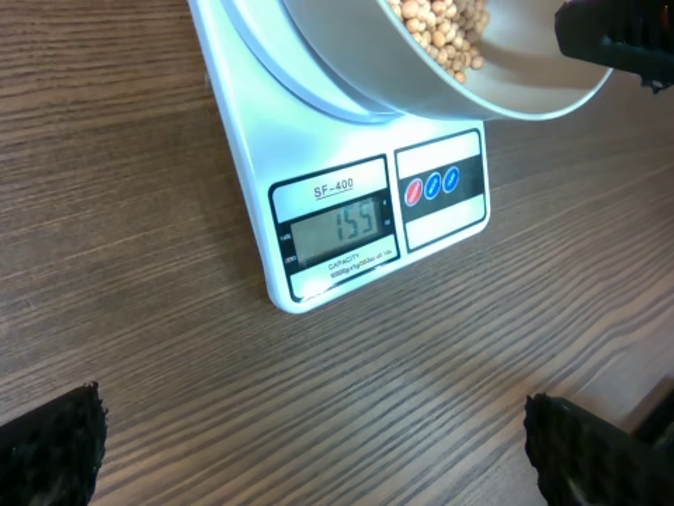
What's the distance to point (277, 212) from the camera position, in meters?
0.194 meters
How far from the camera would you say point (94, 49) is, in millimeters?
173 millimeters
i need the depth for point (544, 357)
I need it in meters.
0.343 meters
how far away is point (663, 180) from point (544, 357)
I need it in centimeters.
23.7 centimeters
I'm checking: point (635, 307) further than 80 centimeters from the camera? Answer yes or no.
no
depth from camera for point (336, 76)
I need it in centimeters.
18.6 centimeters
